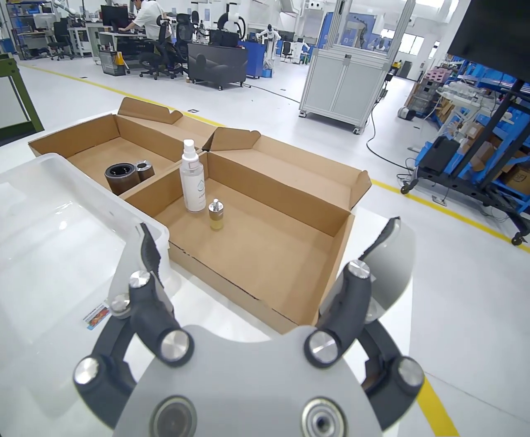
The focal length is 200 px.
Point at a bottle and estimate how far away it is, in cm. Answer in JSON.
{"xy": [192, 170], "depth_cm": 32.4}
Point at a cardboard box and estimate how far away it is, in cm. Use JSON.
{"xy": [275, 258], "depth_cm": 33.7}
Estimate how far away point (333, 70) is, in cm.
216.7
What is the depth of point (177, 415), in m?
0.044
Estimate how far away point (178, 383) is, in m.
0.049
